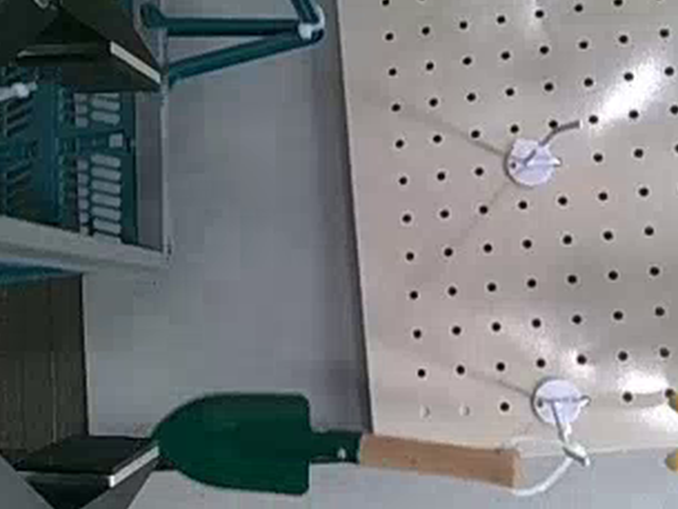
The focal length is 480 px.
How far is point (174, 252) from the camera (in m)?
0.416
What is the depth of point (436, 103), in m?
0.368
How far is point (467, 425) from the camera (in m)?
0.350
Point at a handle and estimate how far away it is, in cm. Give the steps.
Location: (490, 467)
Edge pixels: (358, 453), (518, 469)
Span in the image = sqrt((518 - 358)^2 + (469 - 453)^2) = 161 px
Actual span ≈ 8.8 cm
Depth = focal length * actual span / span in the image = 480 * 8.8 / 161 = 26.2 cm
